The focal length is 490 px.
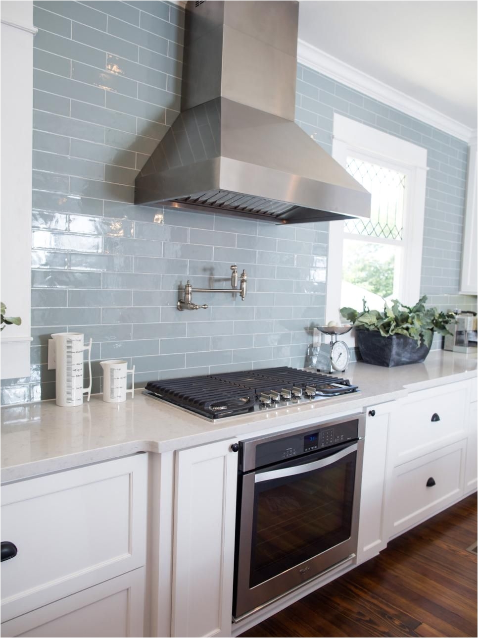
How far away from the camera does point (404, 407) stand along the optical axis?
2.52 metres

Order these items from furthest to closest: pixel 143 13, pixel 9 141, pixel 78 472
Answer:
pixel 143 13
pixel 9 141
pixel 78 472

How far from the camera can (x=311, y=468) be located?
1.96 meters

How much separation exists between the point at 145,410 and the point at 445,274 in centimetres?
316

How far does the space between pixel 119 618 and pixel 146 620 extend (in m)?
0.11

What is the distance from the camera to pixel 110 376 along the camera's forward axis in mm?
1896

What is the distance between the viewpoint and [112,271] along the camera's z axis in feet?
6.63

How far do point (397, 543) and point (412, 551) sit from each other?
0.09 meters

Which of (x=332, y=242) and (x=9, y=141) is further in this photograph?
(x=332, y=242)

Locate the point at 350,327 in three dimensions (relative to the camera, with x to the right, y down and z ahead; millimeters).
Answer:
(644, 50, 2816)

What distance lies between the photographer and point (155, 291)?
2.16 m

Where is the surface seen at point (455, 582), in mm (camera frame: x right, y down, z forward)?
(1026, 1246, 2299)

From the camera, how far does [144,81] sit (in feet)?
6.82

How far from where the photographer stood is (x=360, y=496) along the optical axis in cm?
225

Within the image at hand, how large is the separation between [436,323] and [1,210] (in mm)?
2650

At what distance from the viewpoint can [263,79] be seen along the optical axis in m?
2.15

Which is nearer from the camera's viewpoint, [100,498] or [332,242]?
[100,498]

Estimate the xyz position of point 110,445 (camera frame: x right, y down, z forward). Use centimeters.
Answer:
(-38, 37, 143)

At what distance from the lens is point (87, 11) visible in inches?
74.3

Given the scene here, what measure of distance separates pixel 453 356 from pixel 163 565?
282cm

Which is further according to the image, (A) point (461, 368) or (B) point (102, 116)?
(A) point (461, 368)

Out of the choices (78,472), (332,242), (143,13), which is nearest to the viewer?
(78,472)

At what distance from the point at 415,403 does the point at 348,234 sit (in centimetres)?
117
